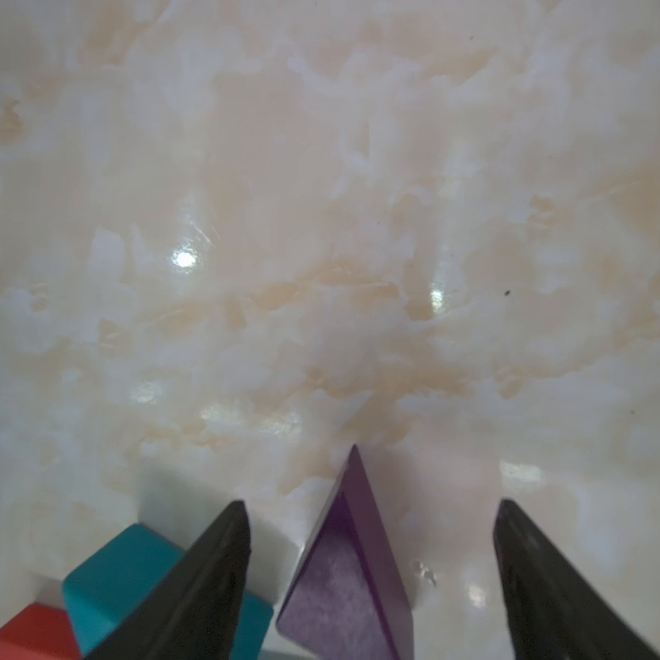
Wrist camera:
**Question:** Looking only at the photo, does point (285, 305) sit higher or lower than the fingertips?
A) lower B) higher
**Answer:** B) higher

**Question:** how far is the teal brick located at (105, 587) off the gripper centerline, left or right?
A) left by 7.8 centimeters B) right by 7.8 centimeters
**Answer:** A) left by 7.8 centimeters

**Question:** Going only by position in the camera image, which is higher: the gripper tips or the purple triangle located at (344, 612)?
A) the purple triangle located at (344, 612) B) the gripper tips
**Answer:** B) the gripper tips

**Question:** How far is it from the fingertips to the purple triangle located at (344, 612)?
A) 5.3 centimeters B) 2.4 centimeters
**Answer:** B) 2.4 centimeters

